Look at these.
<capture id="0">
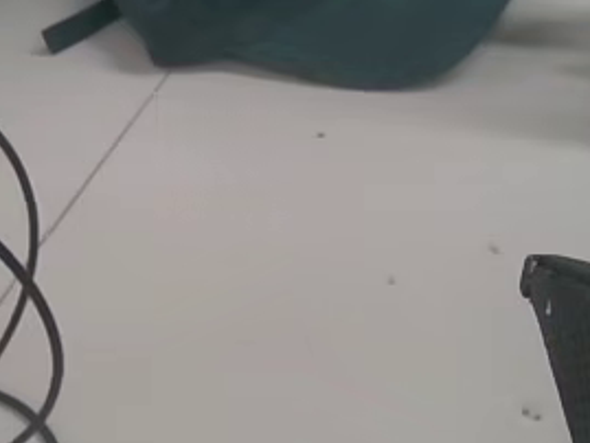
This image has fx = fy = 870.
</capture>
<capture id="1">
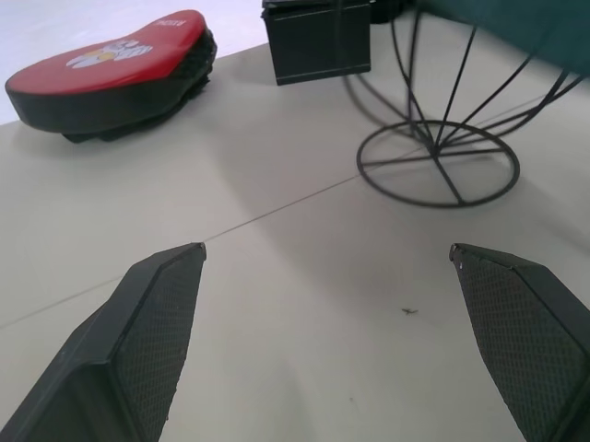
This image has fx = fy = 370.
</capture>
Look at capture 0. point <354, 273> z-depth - 14.3 inches
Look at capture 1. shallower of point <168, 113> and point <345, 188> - Point <345, 188>
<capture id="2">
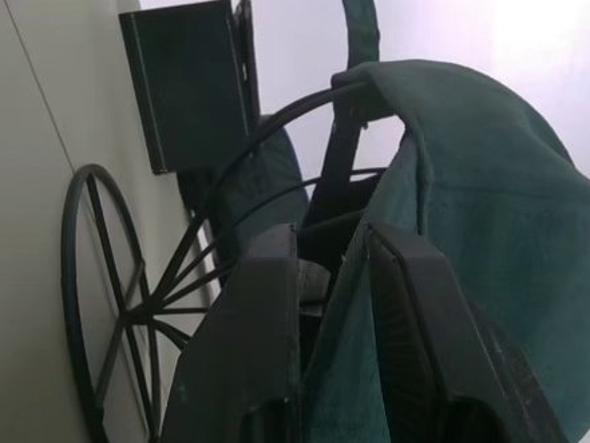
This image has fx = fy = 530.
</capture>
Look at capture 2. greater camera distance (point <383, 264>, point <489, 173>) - Point <489, 173>
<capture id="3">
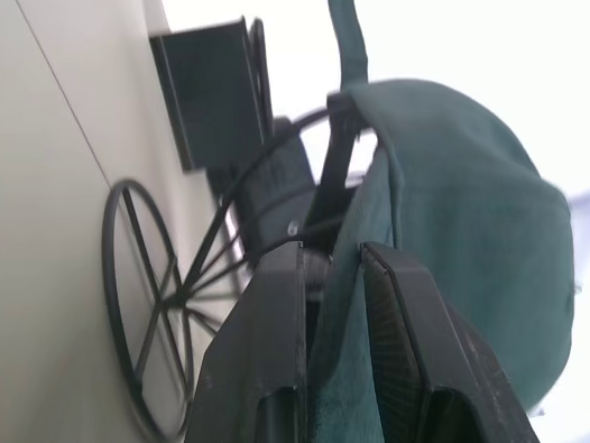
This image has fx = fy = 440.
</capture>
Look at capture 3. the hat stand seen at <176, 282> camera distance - 10.9 inches
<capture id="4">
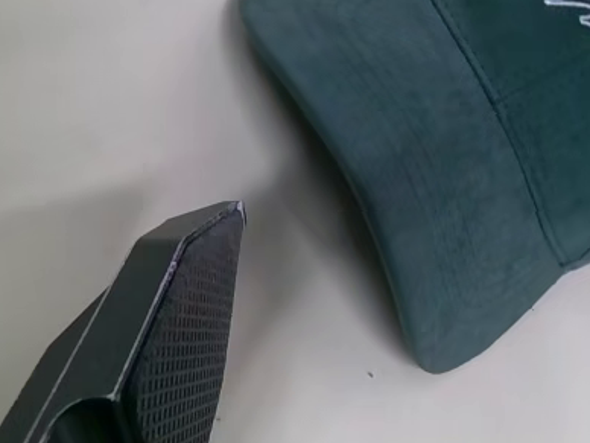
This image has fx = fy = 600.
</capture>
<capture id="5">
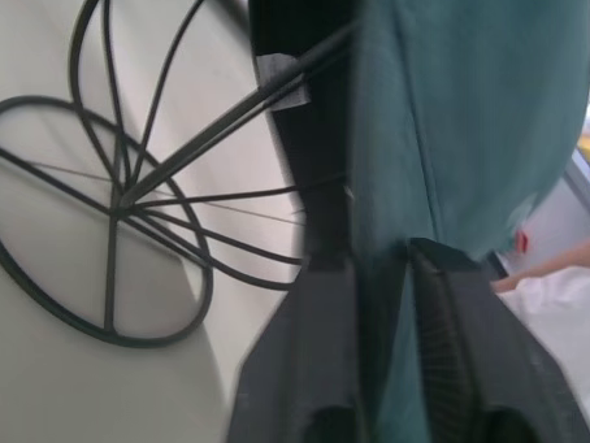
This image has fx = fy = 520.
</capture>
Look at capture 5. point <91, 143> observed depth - 10.1 inches
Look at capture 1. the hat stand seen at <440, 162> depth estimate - 11.6 inches
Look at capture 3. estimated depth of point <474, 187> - 5.0 inches
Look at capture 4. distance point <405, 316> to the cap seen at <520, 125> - 3.1 inches
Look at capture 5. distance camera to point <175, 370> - 8.8 inches
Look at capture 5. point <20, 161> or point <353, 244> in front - Point <353, 244>
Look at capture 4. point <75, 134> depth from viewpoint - 5.1 inches
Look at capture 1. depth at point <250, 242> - 10.4 inches
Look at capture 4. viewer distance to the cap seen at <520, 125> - 7.5 inches
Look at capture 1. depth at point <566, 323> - 2.4 inches
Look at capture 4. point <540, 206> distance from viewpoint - 7.7 inches
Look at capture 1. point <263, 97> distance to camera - 17.4 inches
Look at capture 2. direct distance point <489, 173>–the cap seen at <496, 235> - 0.6 inches
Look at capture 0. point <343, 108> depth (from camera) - 18.1 inches
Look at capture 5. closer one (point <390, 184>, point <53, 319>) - Point <390, 184>
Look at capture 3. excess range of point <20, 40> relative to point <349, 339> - 1.4 inches
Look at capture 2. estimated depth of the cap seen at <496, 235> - 5.4 inches
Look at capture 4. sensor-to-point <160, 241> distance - 3.1 inches
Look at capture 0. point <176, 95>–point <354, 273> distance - 6.8 inches
